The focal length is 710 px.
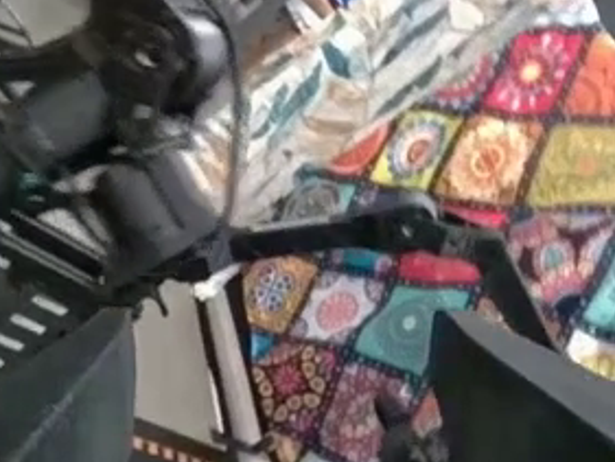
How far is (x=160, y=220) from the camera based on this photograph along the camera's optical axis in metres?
0.433

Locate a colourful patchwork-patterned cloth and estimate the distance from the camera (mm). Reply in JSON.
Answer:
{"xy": [563, 195], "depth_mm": 2188}

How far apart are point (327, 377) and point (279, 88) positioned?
1759 millimetres

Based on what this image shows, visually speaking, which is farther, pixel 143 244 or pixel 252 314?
pixel 252 314

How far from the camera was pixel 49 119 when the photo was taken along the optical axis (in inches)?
16.01

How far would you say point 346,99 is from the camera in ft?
10.211

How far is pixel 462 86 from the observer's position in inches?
105.36

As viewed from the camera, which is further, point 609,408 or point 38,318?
point 38,318

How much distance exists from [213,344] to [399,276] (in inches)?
31.58

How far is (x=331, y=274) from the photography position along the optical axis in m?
2.569

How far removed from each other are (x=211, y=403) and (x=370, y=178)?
1.018 meters

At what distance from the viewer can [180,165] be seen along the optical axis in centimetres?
43.8

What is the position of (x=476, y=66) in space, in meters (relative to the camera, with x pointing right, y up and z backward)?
(0.609, 0.604, -2.686)

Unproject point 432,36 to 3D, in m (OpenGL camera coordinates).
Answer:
(0.498, 0.794, -2.955)

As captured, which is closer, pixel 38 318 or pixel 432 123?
pixel 38 318

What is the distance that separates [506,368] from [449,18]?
3040mm

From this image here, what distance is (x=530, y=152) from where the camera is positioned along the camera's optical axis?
233.2 centimetres

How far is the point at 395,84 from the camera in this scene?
2.938 meters
